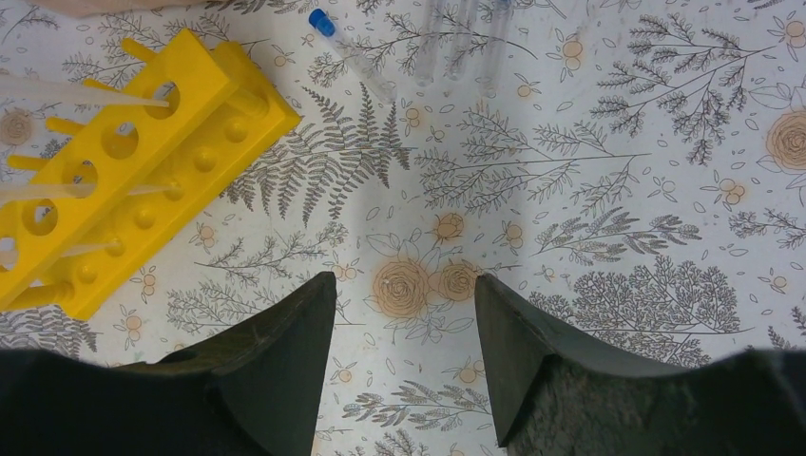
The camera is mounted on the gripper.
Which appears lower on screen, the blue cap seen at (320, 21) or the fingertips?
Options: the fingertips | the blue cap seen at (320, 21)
the fingertips

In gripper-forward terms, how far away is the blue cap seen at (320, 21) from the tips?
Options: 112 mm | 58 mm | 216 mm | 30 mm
216 mm

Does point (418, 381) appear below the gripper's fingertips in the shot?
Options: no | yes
yes

